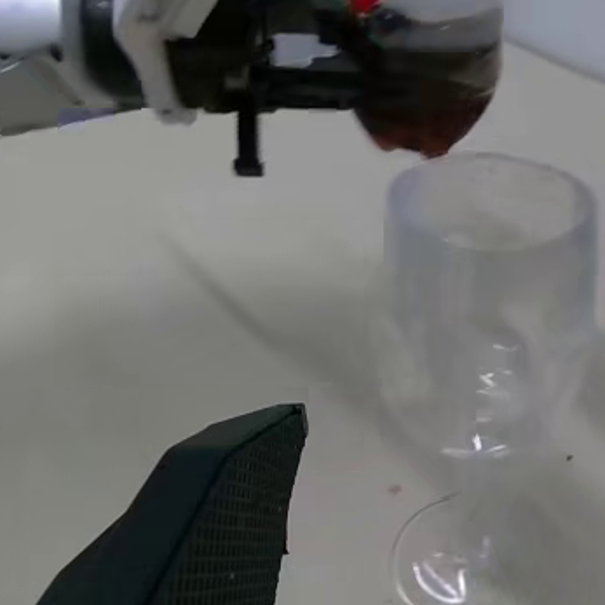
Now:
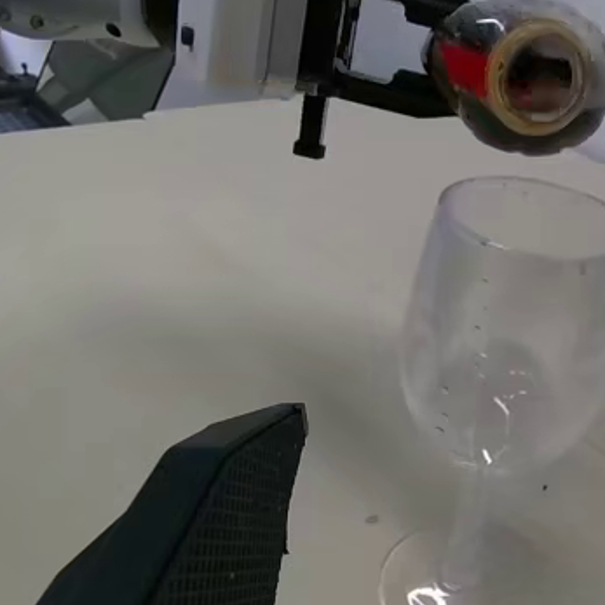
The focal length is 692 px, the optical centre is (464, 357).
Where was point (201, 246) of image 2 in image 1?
[246, 218]
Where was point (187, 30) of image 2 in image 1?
moved
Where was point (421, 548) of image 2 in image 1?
[436, 521]
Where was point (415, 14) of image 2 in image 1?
moved
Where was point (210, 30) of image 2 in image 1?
moved
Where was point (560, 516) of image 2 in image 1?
[581, 490]
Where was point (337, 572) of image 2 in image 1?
[353, 544]
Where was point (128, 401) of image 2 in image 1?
[169, 377]
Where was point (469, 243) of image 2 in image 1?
[421, 241]
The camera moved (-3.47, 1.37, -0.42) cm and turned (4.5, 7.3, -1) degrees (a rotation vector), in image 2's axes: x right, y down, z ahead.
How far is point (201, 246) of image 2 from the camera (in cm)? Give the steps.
Match in image 1: (246, 218)
Lens distortion: small
Without the rotation = (246, 218) rotated by (-4.5, -7.3, 1) degrees = (150, 264)
Shift in x = 150 - 201 = -51 px
Pixels from centre = 150 - 464 = -314 px
Depth = (focal length * move right - pixels from centre * move ahead) / shift = (692 * (-3.47) - (-314) * (-0.42)) / (-51) = (-2401.24 - 131.88) / (-51) = -2533.12 / (-51) = 49.7 cm
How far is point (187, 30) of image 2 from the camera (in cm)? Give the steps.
Match in image 1: it moved, so can't triangulate
Depth by eye ≈ 21.6 cm
